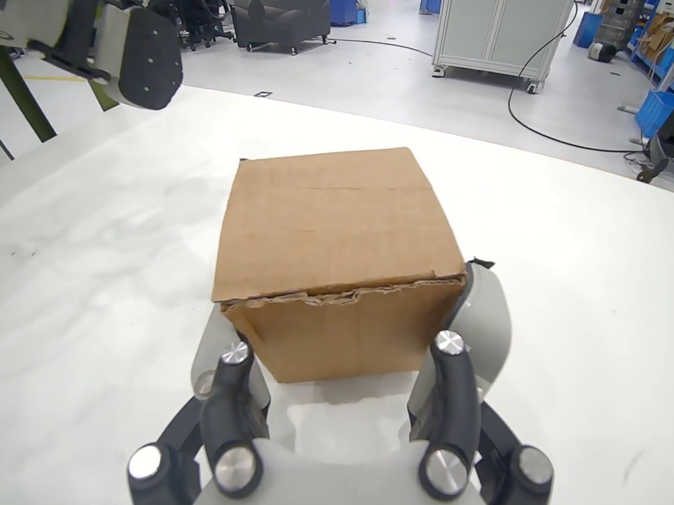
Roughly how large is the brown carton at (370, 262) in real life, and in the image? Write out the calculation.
Physical size ≈ 8.0 cm
Opposite edges: (215, 276), (461, 255)
Size in pixels = √((461 - 215)² + (276 - 255)²) = 247 px
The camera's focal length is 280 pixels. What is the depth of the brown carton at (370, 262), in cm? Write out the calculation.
Depth = focal length · physical size / size in pixels = 280 · 8.0 / 247 = 9.1 cm
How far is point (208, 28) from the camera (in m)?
3.296
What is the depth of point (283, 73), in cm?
252.4
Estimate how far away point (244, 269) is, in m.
0.092
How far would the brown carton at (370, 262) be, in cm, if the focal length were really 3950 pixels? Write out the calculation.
Depth = focal length · physical size / size in pixels = 3950 · 8.0 / 247 = 127.9 cm
